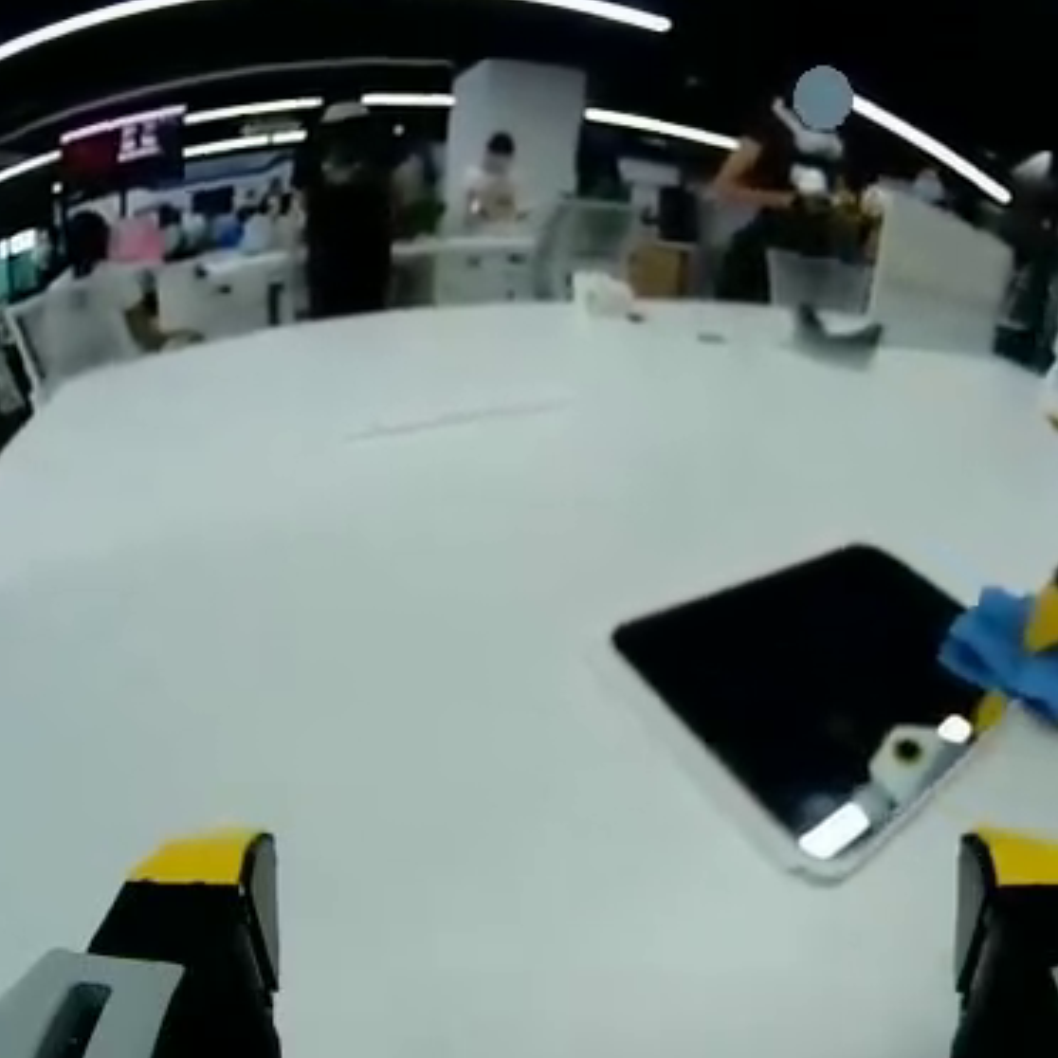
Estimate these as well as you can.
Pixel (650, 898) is 0mm above the tabletop.
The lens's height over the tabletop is 202mm.
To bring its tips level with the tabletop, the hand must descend 90mm.
